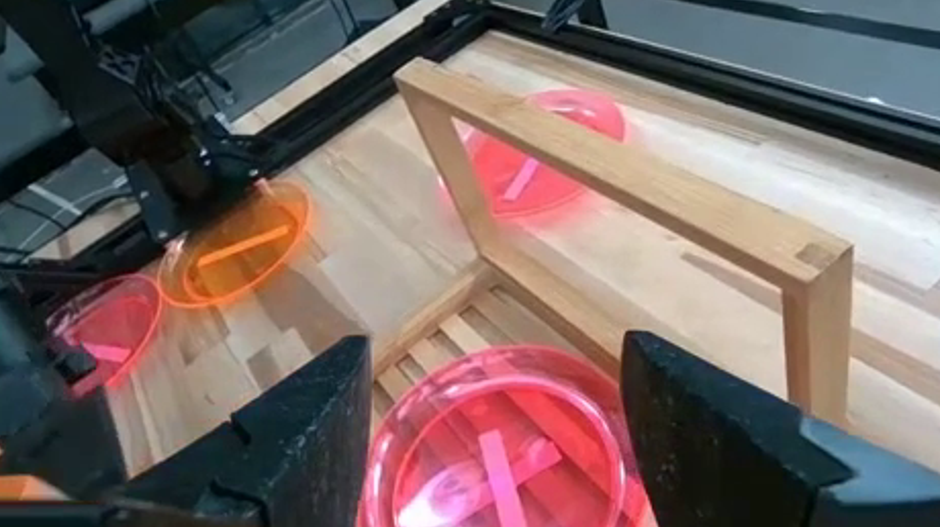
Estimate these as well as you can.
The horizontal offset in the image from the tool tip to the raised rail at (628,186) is 6 centimetres to the right.
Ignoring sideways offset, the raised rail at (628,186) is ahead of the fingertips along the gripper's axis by 13 centimetres.
